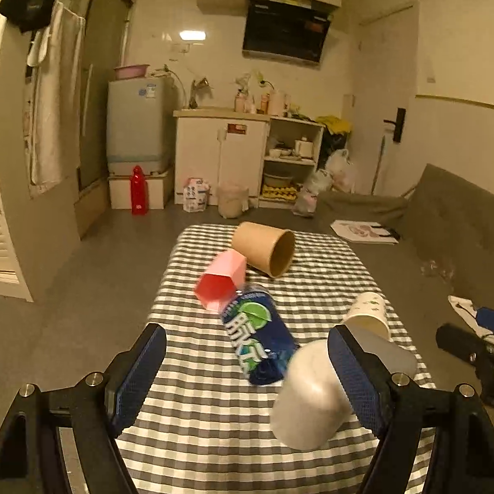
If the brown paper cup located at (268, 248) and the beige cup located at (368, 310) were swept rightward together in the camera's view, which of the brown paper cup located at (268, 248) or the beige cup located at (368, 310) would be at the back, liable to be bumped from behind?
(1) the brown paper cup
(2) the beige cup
(1)
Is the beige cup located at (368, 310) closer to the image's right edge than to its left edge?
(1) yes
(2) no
(1)
